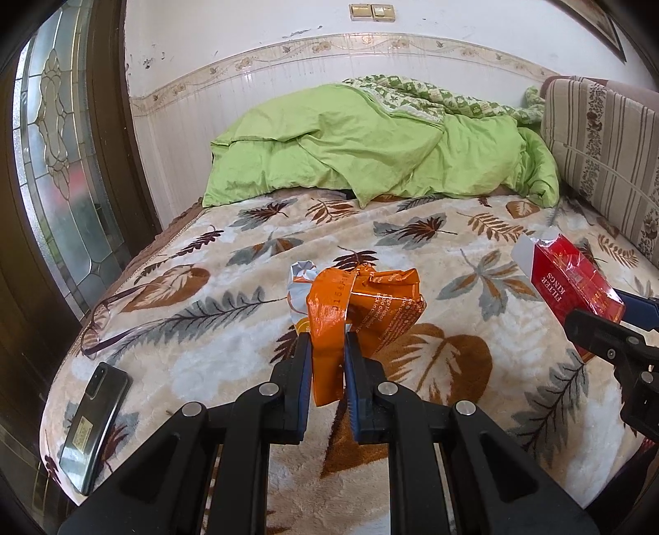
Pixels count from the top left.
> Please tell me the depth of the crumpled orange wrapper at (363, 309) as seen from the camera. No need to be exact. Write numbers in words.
four inches
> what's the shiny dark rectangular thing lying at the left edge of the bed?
it looks like a smartphone lying on the blanket.
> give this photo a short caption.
robot gripper holding an orange wrapper over a bed
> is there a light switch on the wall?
yes, there's a gold-coloured switch plate high up on the wall.
